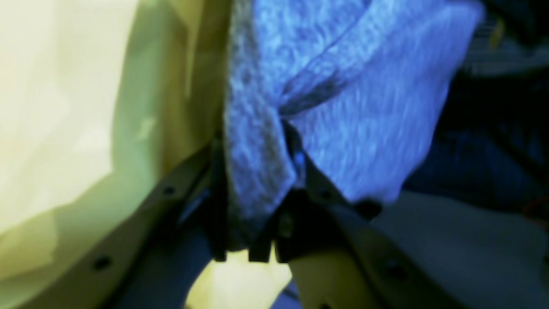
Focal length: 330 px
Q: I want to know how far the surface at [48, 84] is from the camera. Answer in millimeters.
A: Along the camera's viewing axis, the surface at [48, 84] is 93 mm out.
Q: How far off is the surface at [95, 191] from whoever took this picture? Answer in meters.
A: The camera sees the surface at [95, 191] at a depth of 0.111 m.
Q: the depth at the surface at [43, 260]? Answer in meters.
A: The range from the camera to the surface at [43, 260] is 0.102 m.
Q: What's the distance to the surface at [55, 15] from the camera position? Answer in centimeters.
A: The surface at [55, 15] is at a depth of 9.1 cm.
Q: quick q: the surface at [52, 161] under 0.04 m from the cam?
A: no
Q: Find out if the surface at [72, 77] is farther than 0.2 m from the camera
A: no
